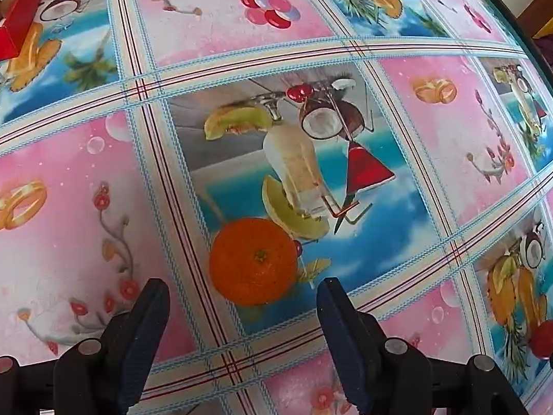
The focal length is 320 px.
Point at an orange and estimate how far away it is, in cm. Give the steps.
Location: (253, 258)
Edge pixels: (209, 261), (297, 261)
Size in the image = 297 - 209 = 88 px
Real size ~ 3.4 cm
Depth = focal length * real size / size in the image = 320 * 3.4 / 88 = 12.4 cm
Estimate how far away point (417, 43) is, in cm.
20.9
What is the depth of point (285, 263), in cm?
11.8
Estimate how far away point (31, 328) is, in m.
0.119
